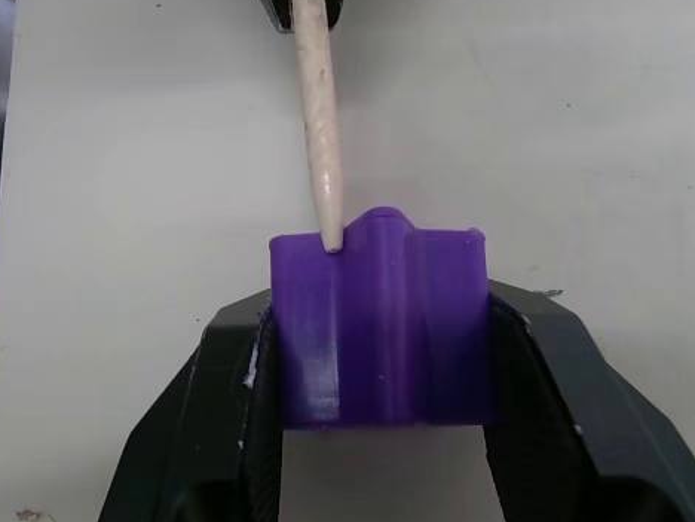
The estimated width of the purple block is 0.03 m.
The camera's distance to the purple block comes out to 0.08 m.
